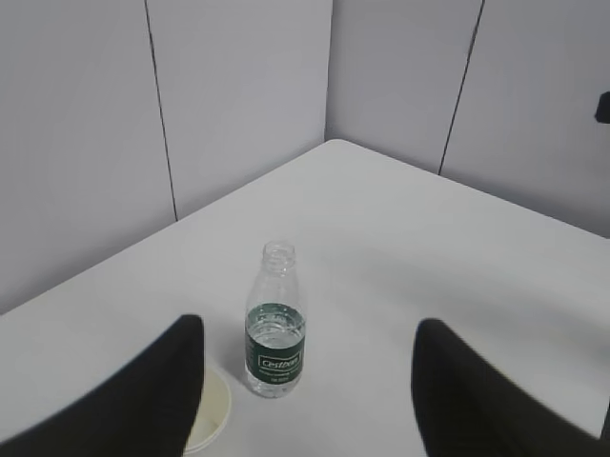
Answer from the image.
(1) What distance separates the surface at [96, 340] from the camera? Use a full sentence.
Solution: The distance from the camera to the surface at [96, 340] is 53.7 centimeters.
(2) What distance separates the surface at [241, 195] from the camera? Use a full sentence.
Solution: The distance from the camera to the surface at [241, 195] is 81.1 centimeters.
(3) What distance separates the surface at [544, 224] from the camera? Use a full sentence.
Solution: The distance from the camera to the surface at [544, 224] is 78.1 centimeters.
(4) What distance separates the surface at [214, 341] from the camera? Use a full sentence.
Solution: The distance from the camera to the surface at [214, 341] is 54.1 centimeters.
